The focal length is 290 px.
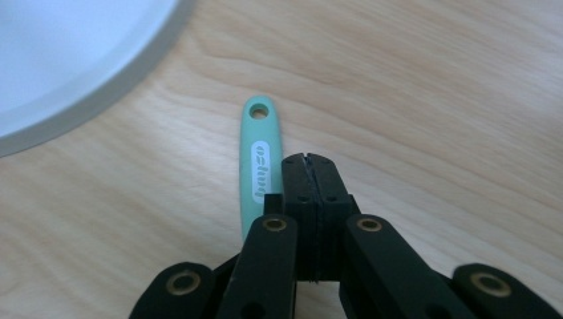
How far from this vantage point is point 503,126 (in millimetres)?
123

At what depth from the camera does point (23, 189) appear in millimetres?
113

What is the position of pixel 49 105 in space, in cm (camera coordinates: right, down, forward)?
(-9.2, -2.2, 11.4)

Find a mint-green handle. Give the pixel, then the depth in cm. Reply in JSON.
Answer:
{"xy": [260, 160], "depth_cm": 10.3}

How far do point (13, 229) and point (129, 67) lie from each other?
0.076 meters

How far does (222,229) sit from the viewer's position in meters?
0.109

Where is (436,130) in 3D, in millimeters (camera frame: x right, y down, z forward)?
(66, -13, 122)

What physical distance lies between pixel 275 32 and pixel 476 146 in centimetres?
10.3

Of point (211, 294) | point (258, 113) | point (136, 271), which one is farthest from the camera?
point (258, 113)

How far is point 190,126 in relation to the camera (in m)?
0.122

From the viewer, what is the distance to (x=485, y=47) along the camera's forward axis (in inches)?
5.36

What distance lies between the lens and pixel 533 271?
0.343 feet

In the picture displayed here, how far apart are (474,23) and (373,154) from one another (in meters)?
0.090

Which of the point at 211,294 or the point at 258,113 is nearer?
the point at 211,294

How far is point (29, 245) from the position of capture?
0.348ft

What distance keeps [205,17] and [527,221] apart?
16.5cm

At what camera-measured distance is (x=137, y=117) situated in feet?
0.406

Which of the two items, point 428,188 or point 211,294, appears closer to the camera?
point 211,294
